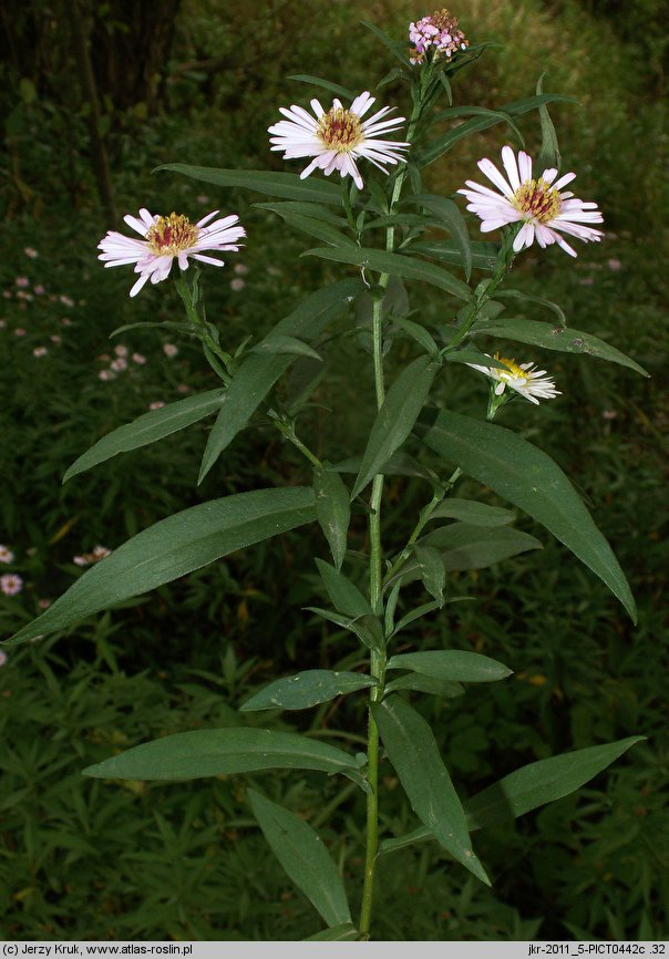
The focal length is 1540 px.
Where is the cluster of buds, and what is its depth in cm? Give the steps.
Location: (436, 37)
Endpoints: (412, 42), (461, 30)
Span in pixels = √((461 - 412)² + (42 - 30)²) = 50 px
Actual span ≈ 1.0 cm
Depth = focal length × actual span / span in pixels = 1540 × 1.0 / 50 = 30.8 cm
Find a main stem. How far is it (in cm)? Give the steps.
Location: (379, 553)
Endpoints: (366, 931), (419, 101)
Span in pixels = √((419 - 366)² + (931 - 101)²) = 832 px
Actual span ≈ 19.1 cm
Depth = focal length × actual span / span in pixels = 1540 × 19.1 / 832 = 35.4 cm
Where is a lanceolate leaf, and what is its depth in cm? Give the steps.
Location: (176, 550)
Endpoints: (8, 641), (309, 488)
Span in pixels = √((309 - 8)² + (641 - 488)²) = 338 px
Actual span ≈ 7.1 cm
Depth = focal length × actual span / span in pixels = 1540 × 7.1 / 338 = 32.3 cm
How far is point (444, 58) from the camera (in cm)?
31.7
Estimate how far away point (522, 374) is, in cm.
34.2
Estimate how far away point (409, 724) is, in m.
0.340
